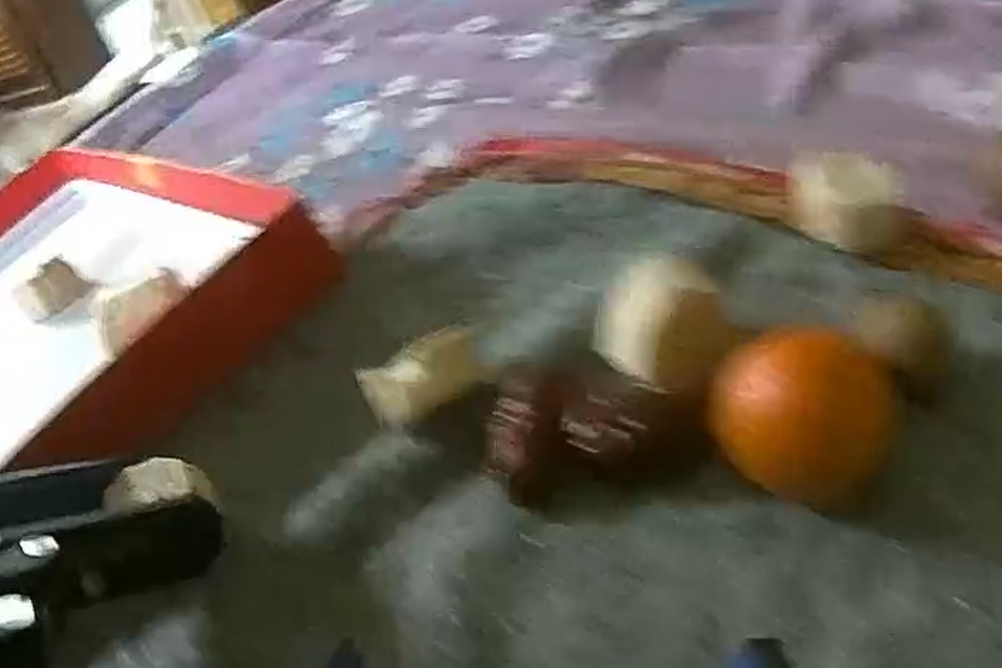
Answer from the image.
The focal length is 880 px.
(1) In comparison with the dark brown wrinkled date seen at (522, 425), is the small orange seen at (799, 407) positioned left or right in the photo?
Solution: Right
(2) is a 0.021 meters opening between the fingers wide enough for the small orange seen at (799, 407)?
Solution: No
